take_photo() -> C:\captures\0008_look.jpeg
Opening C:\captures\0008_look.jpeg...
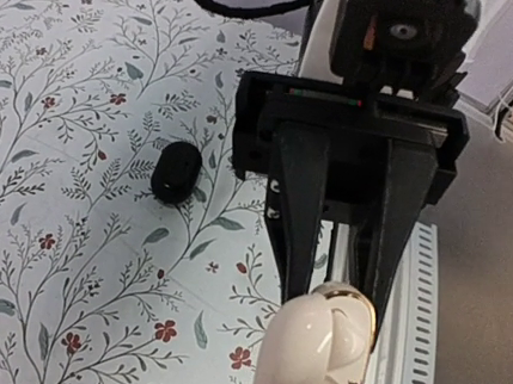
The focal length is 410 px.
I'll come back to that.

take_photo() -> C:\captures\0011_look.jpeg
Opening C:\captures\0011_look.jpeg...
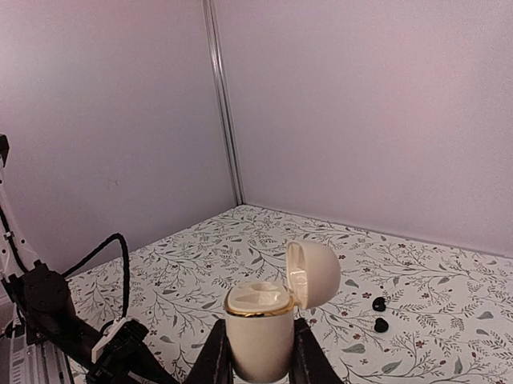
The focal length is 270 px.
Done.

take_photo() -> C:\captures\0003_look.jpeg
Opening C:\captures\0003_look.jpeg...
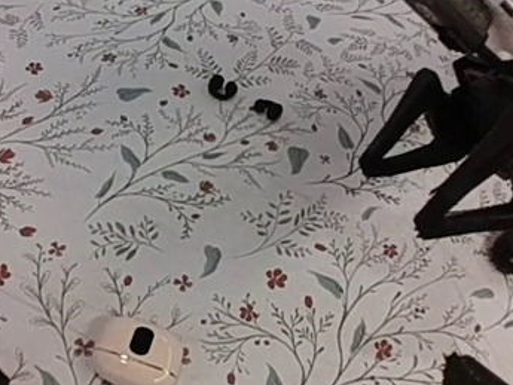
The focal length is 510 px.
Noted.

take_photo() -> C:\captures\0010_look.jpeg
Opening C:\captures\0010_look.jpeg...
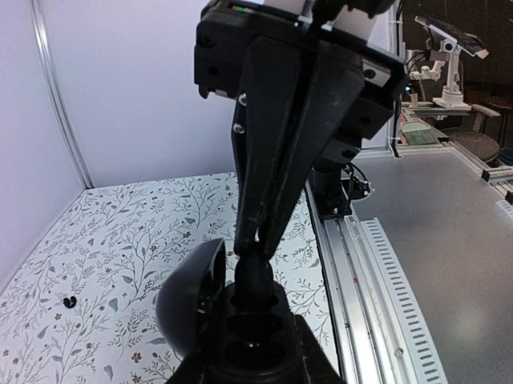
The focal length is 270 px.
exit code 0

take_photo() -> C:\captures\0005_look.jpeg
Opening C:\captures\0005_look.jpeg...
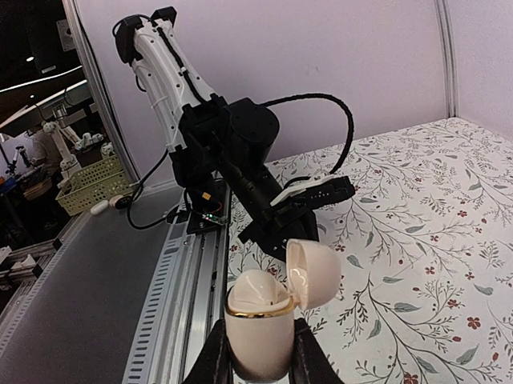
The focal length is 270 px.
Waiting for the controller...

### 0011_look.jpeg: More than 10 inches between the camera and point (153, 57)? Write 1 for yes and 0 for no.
1

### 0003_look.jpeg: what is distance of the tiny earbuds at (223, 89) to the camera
18.4 inches.

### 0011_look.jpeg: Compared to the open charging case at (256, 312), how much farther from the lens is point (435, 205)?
18.2 inches.

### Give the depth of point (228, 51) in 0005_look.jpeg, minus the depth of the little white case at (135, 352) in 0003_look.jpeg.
13.4 inches.

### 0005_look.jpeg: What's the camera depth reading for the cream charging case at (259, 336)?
2.7 inches.

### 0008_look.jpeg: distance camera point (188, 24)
20.7 inches.

